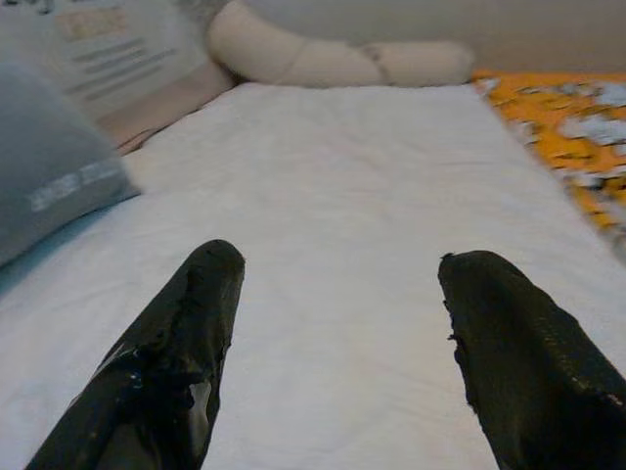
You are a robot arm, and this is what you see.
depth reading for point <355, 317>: 0.365 meters
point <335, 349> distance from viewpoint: 0.335 meters
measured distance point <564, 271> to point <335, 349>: 0.258 meters
